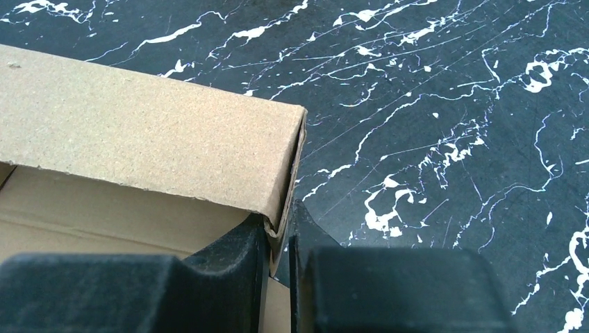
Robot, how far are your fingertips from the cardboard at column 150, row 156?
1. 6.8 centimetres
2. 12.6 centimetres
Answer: 1
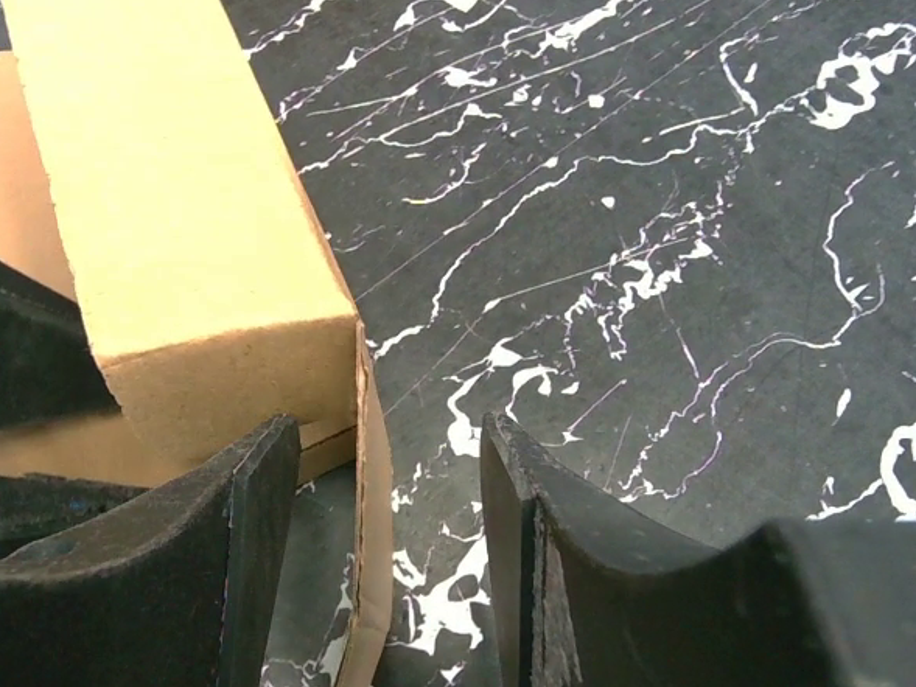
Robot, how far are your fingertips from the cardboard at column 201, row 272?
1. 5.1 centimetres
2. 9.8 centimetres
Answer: 1
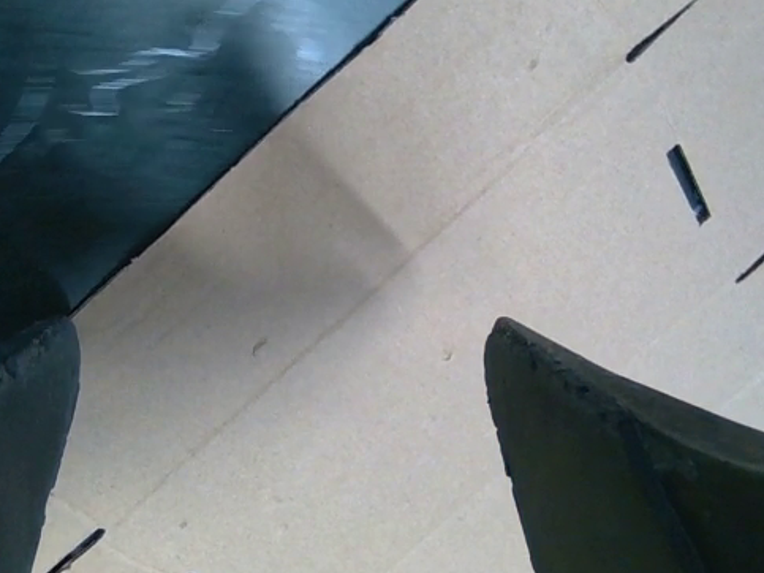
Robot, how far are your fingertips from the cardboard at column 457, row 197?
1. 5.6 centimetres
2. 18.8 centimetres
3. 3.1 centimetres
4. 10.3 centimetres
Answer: 1
